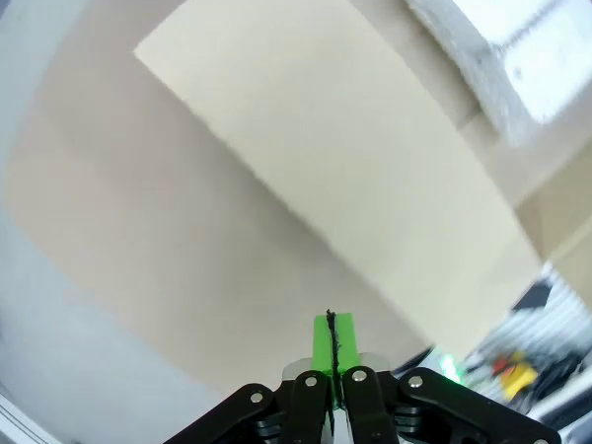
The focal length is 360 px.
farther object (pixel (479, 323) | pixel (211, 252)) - Pixel (211, 252).
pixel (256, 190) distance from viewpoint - 366 millimetres.
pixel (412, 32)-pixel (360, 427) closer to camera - Pixel (360, 427).
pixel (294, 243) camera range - 388 millimetres.
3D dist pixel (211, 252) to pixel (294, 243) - 96 millimetres.
